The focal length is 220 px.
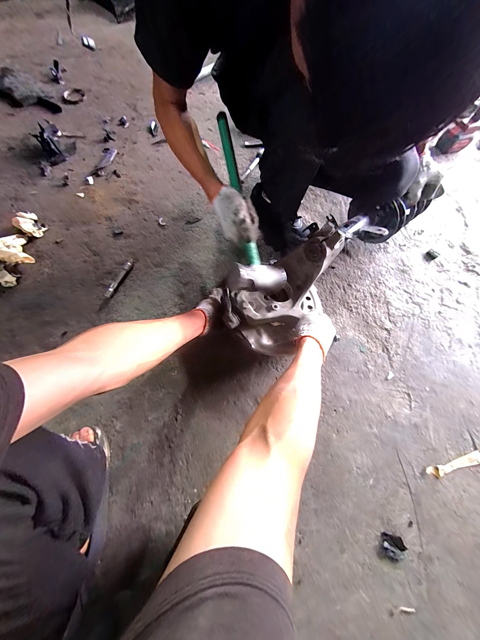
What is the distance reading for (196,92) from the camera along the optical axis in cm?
89.0

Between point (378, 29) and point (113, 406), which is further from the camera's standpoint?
point (113, 406)

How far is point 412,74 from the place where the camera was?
0.382m

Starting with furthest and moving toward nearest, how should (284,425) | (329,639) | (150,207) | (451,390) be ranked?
(150,207)
(451,390)
(329,639)
(284,425)

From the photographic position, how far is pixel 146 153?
0.836 metres

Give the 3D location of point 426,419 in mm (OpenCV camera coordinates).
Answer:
(495, 264, 574)

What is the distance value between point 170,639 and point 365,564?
0.614 meters

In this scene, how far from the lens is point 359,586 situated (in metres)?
0.462

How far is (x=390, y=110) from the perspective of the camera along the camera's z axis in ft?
1.424

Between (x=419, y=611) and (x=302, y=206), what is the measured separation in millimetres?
1090

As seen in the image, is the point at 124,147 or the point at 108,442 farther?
the point at 124,147

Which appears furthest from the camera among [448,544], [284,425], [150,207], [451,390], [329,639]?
[150,207]

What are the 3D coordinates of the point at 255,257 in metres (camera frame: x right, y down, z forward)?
(0.032, -0.126, 0.439)

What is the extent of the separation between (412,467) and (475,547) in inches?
7.55

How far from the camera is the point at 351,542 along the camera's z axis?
49.5 cm

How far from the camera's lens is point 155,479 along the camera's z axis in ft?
1.726

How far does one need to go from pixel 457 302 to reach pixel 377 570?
750 millimetres

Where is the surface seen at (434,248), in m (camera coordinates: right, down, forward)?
(0.671, -0.247, 0.746)

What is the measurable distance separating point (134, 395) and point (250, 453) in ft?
1.545

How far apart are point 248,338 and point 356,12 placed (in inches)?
21.64

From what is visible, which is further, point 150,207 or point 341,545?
point 150,207

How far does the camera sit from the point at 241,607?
123mm

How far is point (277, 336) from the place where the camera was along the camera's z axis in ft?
1.820
